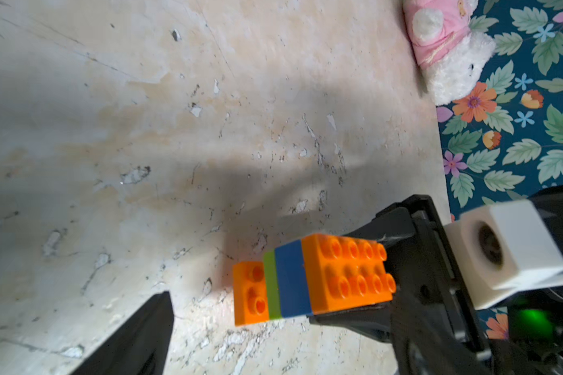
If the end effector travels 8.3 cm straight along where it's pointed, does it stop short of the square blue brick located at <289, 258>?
No.

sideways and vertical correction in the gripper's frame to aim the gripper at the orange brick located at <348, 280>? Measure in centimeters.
The gripper should go 3.1 cm to the right and 2.3 cm down.

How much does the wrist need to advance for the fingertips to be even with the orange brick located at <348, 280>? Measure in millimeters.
I'd say 29 mm.

